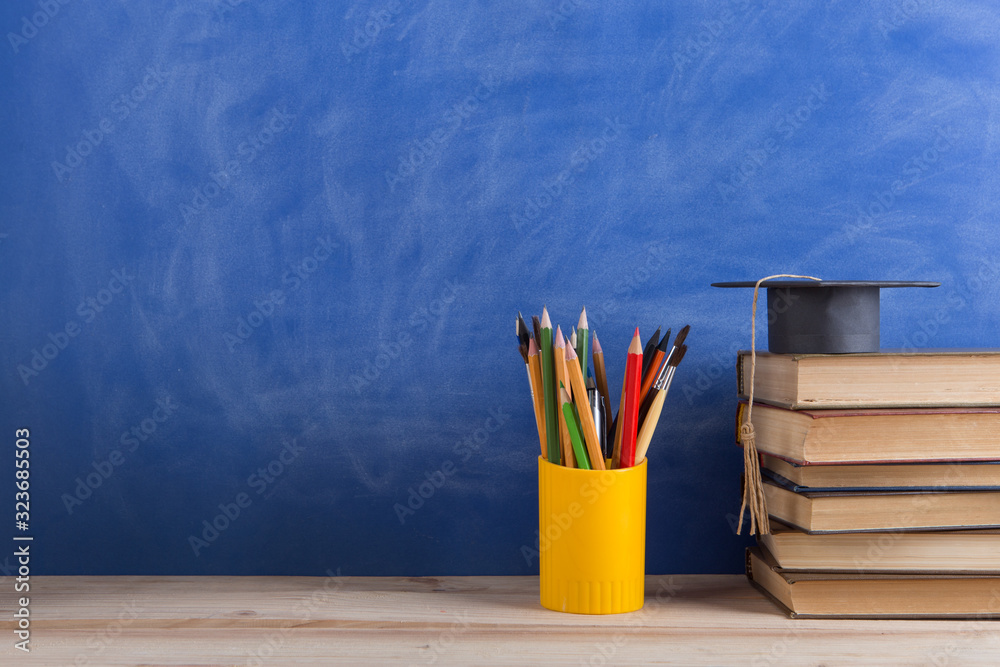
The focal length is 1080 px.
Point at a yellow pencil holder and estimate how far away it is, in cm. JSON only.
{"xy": [592, 538], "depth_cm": 68.2}
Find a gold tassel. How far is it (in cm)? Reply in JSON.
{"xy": [752, 437], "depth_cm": 69.9}
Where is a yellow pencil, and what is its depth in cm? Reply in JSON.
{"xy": [565, 381], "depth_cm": 67.1}
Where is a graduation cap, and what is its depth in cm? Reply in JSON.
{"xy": [824, 315], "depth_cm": 67.4}
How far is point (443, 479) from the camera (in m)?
0.79
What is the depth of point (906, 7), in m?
0.79
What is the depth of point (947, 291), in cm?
79.0
